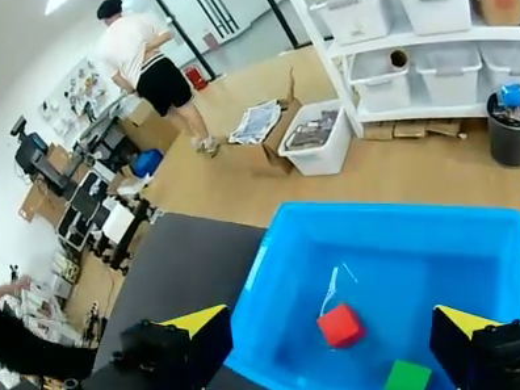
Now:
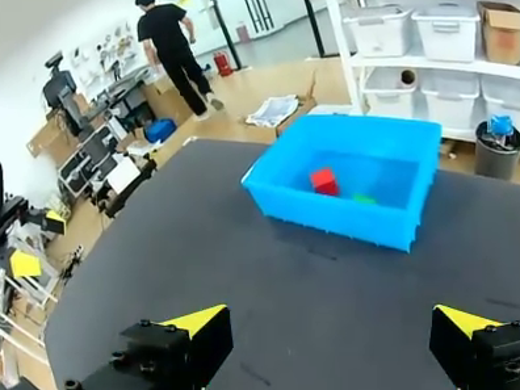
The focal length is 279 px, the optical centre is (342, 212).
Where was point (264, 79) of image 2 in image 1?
[242, 83]
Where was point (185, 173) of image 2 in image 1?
[159, 275]
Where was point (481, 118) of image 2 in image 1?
[488, 90]
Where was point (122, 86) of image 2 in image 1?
[97, 129]
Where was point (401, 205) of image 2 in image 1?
hidden
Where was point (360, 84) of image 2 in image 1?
[345, 76]
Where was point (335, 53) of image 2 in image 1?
[308, 42]
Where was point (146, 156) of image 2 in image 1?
[137, 197]
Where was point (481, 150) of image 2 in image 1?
[495, 127]
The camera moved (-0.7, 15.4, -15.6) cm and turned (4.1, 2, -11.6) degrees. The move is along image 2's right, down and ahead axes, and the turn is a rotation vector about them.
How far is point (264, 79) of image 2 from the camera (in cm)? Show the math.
Match in image 1: (242, 83)
Lens distortion: too large to triangulate
Estimated depth ≈ 305.6 cm
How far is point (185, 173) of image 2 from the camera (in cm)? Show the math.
Match in image 1: (159, 275)
Lens distortion: too large to triangulate
Estimated depth ≈ 53.8 cm
